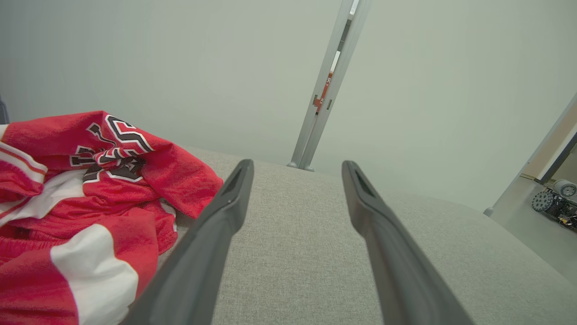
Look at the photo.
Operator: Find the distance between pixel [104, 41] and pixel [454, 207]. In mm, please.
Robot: about 1107 mm
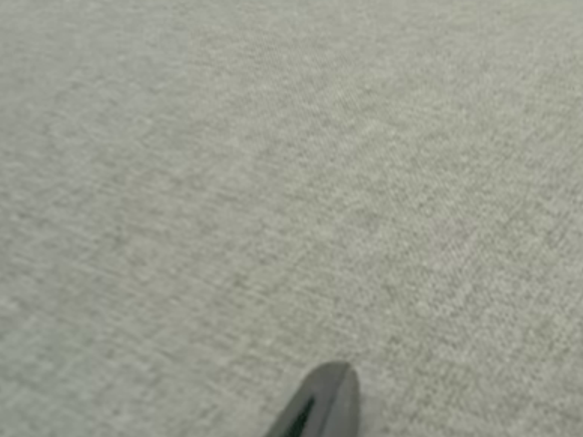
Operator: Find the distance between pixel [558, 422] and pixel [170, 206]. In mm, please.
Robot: about 87 mm
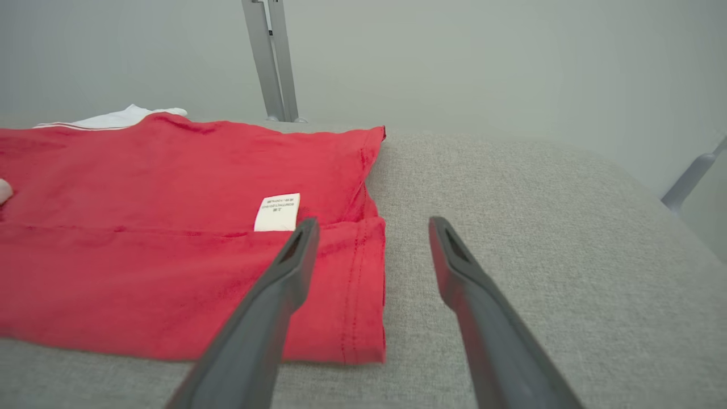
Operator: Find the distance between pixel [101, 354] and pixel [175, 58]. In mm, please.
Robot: about 677 mm
